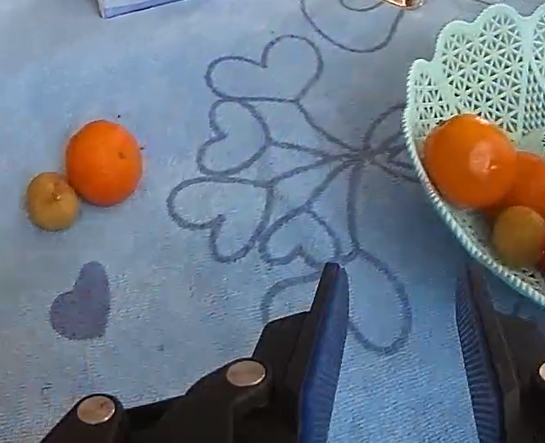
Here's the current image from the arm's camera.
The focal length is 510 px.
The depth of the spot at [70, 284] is 8.5 inches.
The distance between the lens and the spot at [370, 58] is 12.2 inches.
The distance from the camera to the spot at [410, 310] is 8.1 inches.
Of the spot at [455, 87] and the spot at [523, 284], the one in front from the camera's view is the spot at [523, 284].
